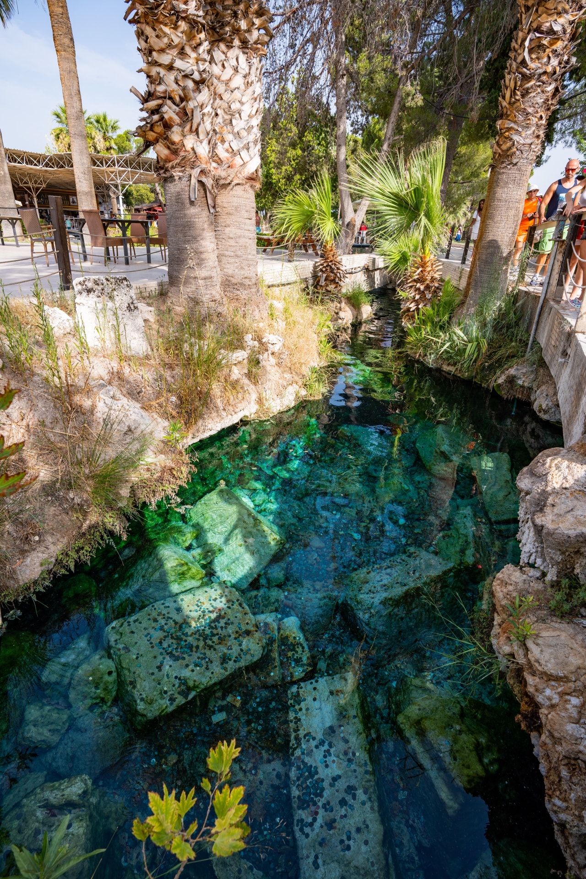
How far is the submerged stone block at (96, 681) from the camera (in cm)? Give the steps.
Edges: (104, 650), (76, 713)
Actual size ≈ 40.8 cm
Size in the image = √((104 − 76)² + (713 − 650)²) = 69 px
Focal length ≈ 460 px
Distance from the camera = focal length × actual size / size in the image = 460 × 40.8 / 69 = 272.0 cm
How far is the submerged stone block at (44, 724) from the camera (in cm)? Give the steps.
Edges: (23, 715), (67, 727)
Actual size ≈ 25.2 cm
Size in the image = √((67 − 23)² + (727 − 715)²) = 46 px
Distance from the camera = focal length × actual size / size in the image = 460 × 25.2 / 46 = 252.0 cm
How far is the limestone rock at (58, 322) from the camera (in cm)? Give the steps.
Edges: (46, 305), (61, 336)
Actual size ≈ 33.9 cm
Size in the image = √((61 − 46)² + (336 − 305)²) = 34 px
Distance from the camera = focal length × actual size / size in the image = 460 × 33.9 / 34 = 458.6 cm
